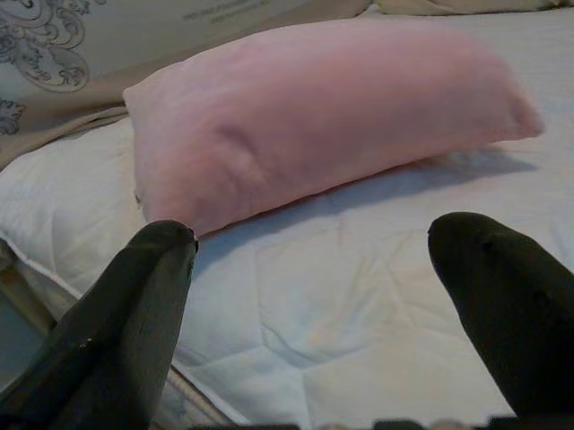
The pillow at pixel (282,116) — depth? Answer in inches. 11.6
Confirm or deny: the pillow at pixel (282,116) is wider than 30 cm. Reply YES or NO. NO
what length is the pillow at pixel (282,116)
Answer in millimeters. 329
